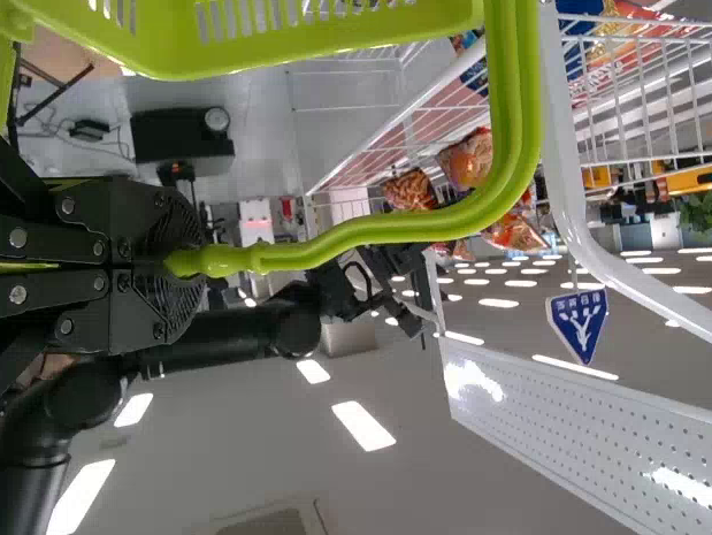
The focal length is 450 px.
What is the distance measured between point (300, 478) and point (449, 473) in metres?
1.129

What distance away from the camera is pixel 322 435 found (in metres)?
4.209

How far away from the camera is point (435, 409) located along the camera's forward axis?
4451 millimetres

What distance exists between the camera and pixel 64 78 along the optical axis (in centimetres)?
203.0

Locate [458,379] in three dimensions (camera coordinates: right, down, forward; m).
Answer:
(0.214, 0.233, 0.943)

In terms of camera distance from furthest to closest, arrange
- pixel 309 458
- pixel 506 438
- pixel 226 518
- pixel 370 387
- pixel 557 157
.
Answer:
pixel 370 387, pixel 309 458, pixel 226 518, pixel 506 438, pixel 557 157

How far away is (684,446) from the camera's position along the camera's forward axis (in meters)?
0.478

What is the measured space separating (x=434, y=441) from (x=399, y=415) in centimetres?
65.4

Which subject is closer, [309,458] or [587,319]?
[587,319]

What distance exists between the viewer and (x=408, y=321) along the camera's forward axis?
2.229ft

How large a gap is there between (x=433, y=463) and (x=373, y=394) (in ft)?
5.390

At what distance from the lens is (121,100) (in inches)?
100.57

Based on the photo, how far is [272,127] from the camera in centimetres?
354.3

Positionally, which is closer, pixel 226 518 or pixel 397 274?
pixel 397 274

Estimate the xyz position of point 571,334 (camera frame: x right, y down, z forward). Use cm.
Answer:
(139.5, 43.3, 291.8)

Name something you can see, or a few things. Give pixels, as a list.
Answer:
- green basket handle (334, 242)

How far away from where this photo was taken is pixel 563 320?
291.7 cm

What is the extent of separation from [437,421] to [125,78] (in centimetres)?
359.8
